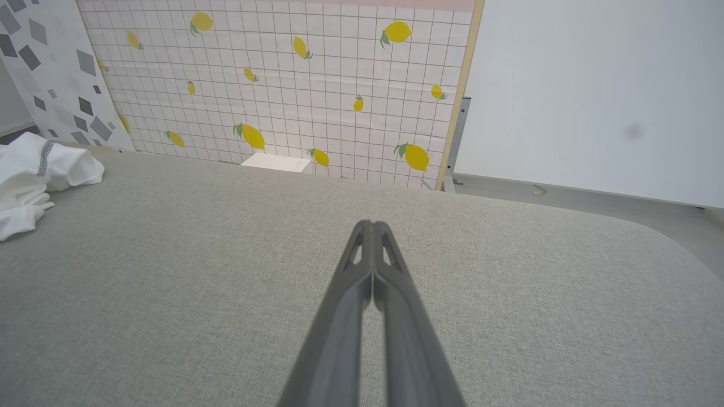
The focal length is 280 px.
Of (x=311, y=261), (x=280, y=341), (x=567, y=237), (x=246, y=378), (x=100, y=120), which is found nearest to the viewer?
(x=246, y=378)

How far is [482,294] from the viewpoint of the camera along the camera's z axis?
27.0 centimetres

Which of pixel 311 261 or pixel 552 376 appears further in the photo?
pixel 311 261

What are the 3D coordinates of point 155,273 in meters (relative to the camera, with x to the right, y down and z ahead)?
(-0.206, 0.070, 0.273)

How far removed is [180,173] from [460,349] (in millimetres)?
479

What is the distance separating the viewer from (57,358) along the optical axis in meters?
0.205

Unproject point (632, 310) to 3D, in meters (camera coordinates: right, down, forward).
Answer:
(0.270, 0.107, 0.269)

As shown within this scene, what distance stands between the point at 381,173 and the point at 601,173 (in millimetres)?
828

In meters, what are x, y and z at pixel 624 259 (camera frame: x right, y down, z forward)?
(0.324, 0.069, 0.335)

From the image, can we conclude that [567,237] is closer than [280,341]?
No

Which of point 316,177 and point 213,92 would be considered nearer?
point 316,177

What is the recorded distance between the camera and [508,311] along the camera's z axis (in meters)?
0.257

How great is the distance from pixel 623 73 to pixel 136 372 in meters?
1.298

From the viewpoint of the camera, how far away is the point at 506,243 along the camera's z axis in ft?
1.124

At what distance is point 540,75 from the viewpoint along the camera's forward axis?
892 millimetres

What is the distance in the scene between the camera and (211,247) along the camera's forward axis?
1.002 feet

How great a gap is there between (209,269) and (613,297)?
41.8 cm

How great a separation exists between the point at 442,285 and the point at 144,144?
4.355 feet

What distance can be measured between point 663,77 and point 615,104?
0.477ft

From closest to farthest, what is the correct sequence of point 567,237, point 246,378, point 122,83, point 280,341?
point 246,378, point 280,341, point 567,237, point 122,83

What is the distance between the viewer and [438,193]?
17.45 inches

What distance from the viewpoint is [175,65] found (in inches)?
35.69

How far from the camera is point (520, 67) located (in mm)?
892
